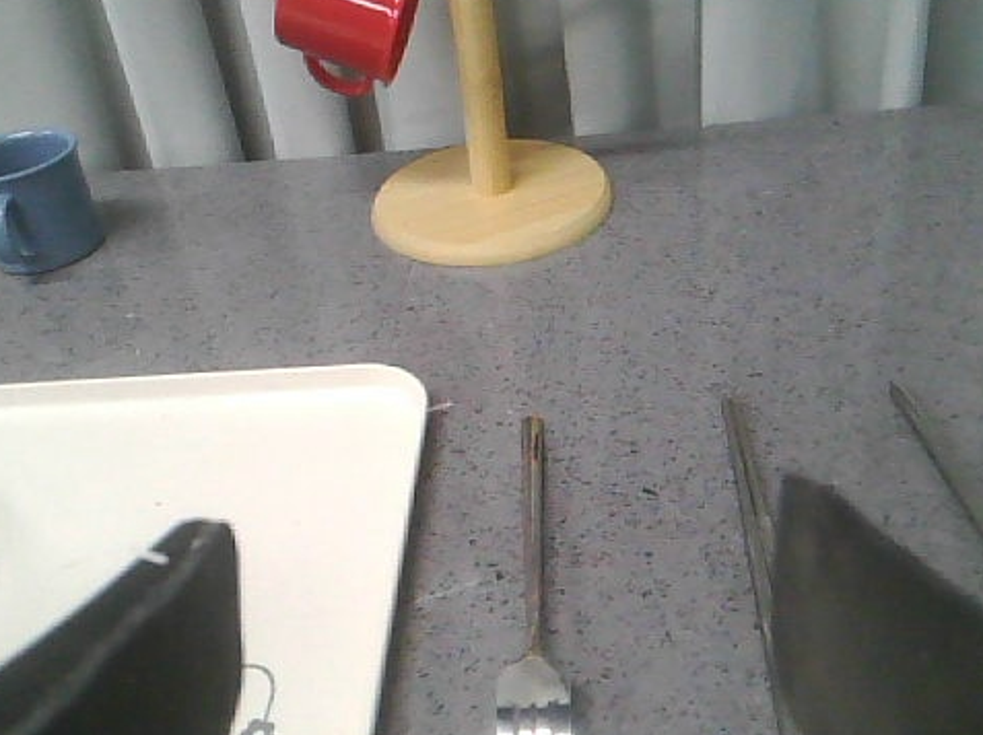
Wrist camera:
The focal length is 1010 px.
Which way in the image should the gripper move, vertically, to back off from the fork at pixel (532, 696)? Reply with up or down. Up.
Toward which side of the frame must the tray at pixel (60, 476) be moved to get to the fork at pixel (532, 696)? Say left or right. Right.
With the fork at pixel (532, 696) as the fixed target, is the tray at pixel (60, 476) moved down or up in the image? Down.
